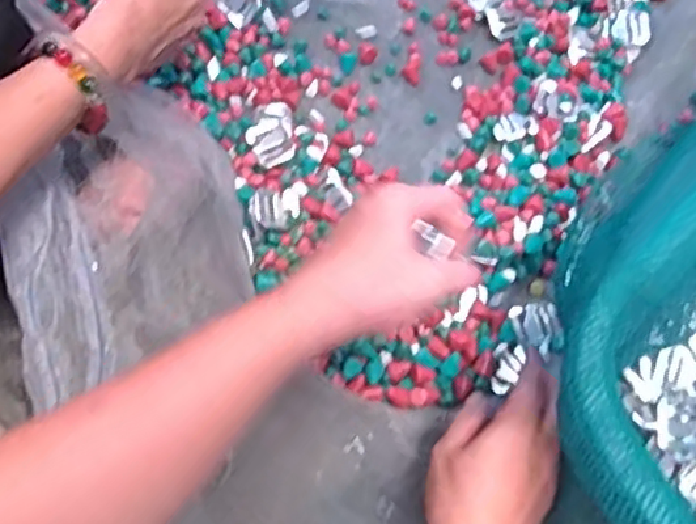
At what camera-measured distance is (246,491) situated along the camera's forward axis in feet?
1.69

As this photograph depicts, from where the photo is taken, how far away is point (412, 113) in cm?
60.7

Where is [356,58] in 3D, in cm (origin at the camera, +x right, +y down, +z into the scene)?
(0.7, -16.4, 61.6)

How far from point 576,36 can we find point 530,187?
139 millimetres

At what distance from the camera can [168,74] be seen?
1.965 feet

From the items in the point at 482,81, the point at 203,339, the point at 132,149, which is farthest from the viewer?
the point at 482,81

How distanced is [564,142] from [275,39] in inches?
9.66

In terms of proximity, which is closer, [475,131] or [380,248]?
[380,248]

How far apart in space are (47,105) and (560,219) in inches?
14.14

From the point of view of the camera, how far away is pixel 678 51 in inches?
24.01

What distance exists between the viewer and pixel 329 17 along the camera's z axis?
0.64 metres

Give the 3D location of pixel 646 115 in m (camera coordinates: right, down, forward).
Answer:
(0.235, -0.115, 0.605)

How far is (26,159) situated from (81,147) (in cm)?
13.2

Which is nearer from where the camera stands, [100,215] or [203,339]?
[203,339]

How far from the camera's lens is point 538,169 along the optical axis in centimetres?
58.2

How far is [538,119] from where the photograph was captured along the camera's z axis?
59.3 cm

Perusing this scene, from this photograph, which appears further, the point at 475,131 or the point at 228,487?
the point at 475,131

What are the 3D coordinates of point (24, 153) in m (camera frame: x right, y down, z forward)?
(-0.171, -0.057, 0.403)

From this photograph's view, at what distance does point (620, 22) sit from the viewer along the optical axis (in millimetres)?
618

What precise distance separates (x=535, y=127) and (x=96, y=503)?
1.375 feet

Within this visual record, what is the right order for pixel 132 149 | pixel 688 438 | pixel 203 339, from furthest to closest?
pixel 132 149
pixel 688 438
pixel 203 339

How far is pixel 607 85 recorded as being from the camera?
1.991 feet

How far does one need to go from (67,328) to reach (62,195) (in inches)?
3.31
